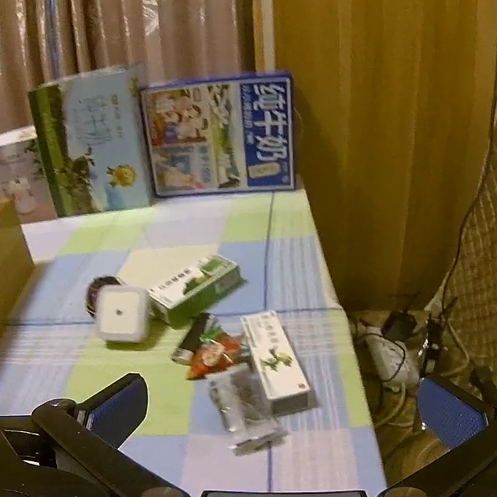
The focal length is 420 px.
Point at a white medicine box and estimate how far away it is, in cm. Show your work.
Location: (279, 364)
Edges: (255, 371), (295, 354)
Size in pixels = √((295 - 255)² + (371 - 354)²) = 43 px
Physical size ≈ 4.3 cm
Depth = focal length × physical size / size in pixels = 420 × 4.3 / 43 = 42.0 cm
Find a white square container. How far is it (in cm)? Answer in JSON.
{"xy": [121, 314], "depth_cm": 45.1}
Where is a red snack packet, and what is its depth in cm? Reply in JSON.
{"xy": [215, 356], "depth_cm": 40.5}
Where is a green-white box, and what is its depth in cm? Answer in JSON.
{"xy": [196, 289], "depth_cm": 49.3}
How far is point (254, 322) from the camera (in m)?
0.449
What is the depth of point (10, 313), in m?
0.510
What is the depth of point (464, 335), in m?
0.886
